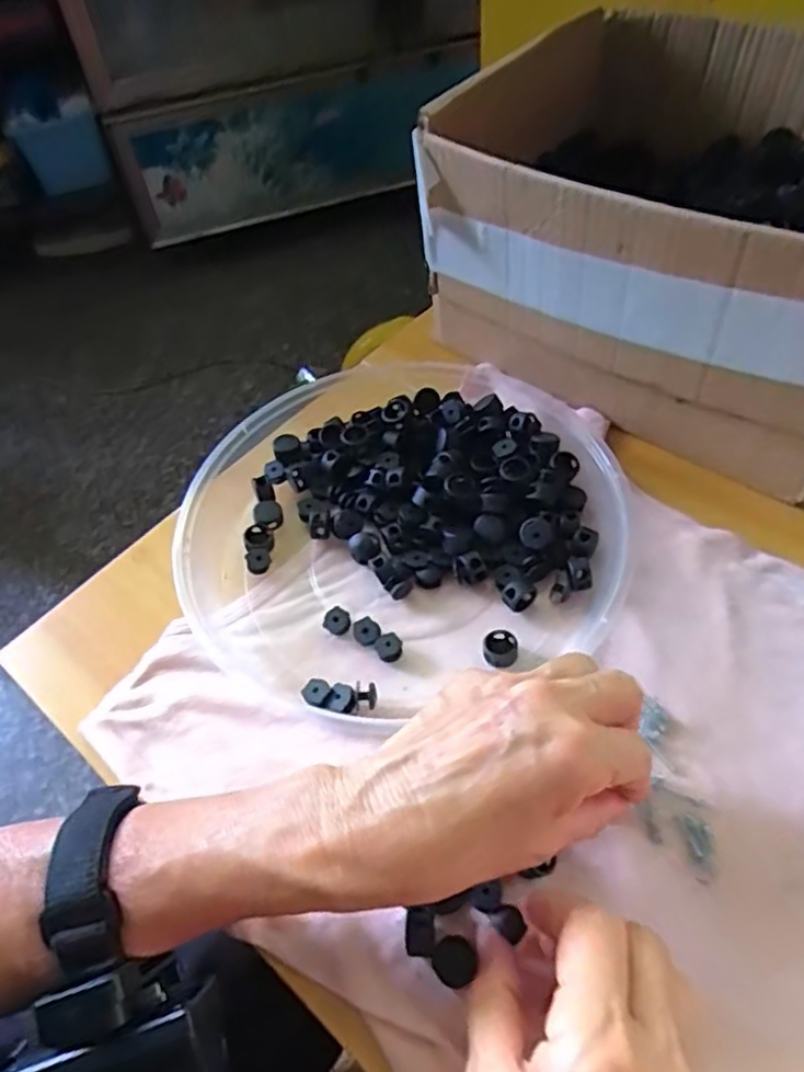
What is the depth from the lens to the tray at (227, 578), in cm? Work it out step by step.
Edges: (172, 547), (628, 547)
Physical span across the line of sight ≈ 25.4 cm
Span in the image = 628 - 172 = 456 px
Focal length ≈ 700 px
Depth = focal length · physical span / span in the image = 700 · 25.4 / 456 = 39.0 cm
